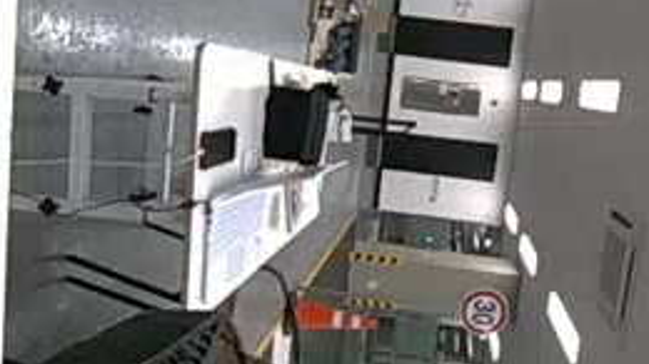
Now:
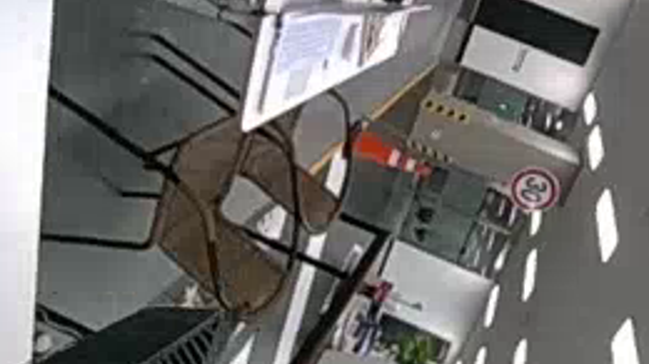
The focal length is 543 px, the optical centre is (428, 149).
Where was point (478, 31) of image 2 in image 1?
[387, 174]
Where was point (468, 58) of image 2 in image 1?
[384, 202]
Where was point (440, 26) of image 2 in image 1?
[351, 178]
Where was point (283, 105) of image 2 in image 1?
[225, 289]
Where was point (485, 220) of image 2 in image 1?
[445, 360]
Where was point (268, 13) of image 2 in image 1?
[196, 203]
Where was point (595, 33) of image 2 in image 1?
[495, 149]
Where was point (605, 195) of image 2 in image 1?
[552, 297]
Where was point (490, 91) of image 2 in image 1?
[414, 227]
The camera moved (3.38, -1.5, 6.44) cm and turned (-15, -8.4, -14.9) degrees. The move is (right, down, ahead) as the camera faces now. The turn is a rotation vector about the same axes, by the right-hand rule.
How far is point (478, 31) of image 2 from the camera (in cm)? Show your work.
Match in image 1: (387, 174)
Lens distortion: small
Without the rotation = (387, 174) rotated by (15, 8.4, 14.9) degrees = (480, 30)
Shift in x = 480 - 478 = 2 px, too small to triangulate
Depth by eye ≈ 916.6 cm
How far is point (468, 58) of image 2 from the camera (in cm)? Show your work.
Match in image 1: (384, 202)
Lens distortion: small
Without the rotation = (384, 202) rotated by (15, 8.4, 14.9) degrees = (470, 57)
Shift in x = 470 - 468 = 2 px, too small to triangulate
Depth by eye ≈ 936.3 cm
